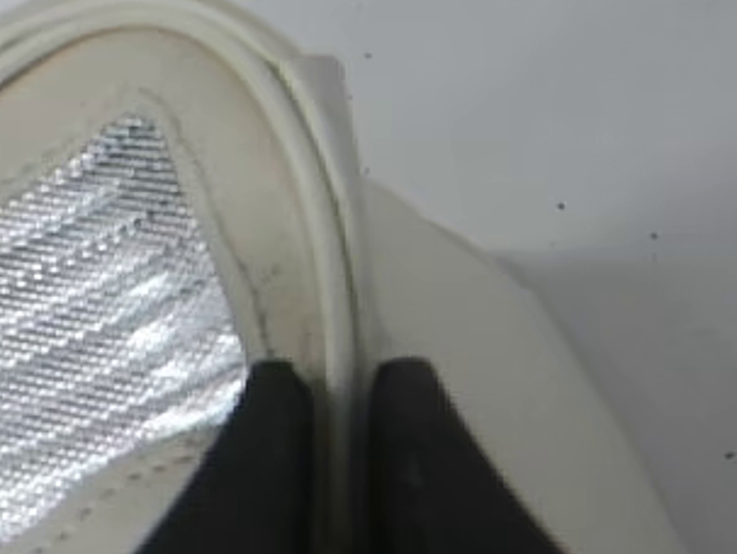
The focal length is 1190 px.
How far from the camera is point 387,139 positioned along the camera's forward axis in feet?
0.765

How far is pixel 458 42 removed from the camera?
0.232 metres

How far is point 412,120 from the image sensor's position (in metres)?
0.232

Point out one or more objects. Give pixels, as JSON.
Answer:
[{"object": "cream rim piping", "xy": [324, 219]}]

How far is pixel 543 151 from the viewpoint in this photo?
0.221 m

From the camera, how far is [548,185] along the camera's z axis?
0.219 m

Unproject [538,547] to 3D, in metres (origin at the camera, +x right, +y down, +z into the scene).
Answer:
(0.012, 0.019, 0.085)

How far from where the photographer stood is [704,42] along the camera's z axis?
0.215m

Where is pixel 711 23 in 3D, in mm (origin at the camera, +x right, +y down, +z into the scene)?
(62, -46, 215)

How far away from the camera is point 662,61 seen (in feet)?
0.711

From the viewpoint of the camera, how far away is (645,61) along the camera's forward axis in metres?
0.218
